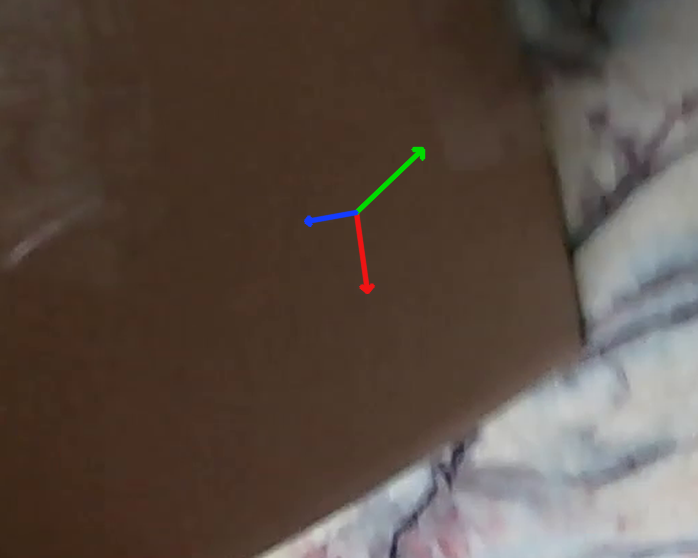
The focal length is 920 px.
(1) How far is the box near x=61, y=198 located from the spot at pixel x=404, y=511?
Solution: 157 millimetres
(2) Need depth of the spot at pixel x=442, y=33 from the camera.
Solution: 159 millimetres
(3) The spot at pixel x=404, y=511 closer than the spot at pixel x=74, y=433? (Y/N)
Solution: N
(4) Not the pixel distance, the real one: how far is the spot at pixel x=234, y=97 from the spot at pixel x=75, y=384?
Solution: 42 millimetres
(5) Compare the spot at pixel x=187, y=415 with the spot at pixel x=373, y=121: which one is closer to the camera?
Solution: the spot at pixel x=187, y=415
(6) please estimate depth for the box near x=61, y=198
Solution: 87 millimetres
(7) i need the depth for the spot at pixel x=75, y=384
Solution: 87 millimetres
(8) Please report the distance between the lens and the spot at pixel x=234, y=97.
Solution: 110 millimetres
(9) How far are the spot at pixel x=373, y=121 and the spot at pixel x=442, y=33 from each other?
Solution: 33 millimetres
